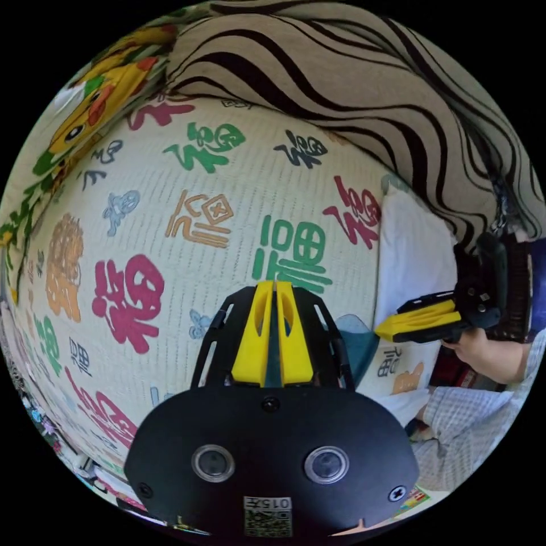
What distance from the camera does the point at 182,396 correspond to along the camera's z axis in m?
0.045

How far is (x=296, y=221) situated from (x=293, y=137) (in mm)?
151

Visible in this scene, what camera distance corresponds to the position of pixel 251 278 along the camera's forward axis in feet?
0.593

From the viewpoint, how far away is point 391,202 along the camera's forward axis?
0.679 ft

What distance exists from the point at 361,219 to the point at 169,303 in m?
0.291

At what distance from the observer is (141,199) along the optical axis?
14.8 cm

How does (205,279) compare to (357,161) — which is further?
(357,161)

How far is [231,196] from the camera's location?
0.578ft

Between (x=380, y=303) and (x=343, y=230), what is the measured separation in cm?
12.5

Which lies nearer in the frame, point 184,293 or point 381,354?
point 184,293

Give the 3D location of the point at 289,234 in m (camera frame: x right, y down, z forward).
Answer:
(0.018, -0.055, 0.192)

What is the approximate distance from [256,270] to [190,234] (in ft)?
0.292

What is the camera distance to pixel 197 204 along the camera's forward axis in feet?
0.548

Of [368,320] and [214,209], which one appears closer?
[214,209]

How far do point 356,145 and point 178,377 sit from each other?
1.581 feet

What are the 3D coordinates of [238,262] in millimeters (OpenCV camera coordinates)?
(-41, -19, 178)

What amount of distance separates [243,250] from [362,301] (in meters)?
0.182

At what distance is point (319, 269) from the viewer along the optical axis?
201mm

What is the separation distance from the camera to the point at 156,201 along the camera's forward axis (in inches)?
6.06

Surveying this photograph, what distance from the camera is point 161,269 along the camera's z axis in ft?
0.516

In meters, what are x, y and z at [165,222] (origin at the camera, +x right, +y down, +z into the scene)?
(-0.131, -0.067, 0.158)
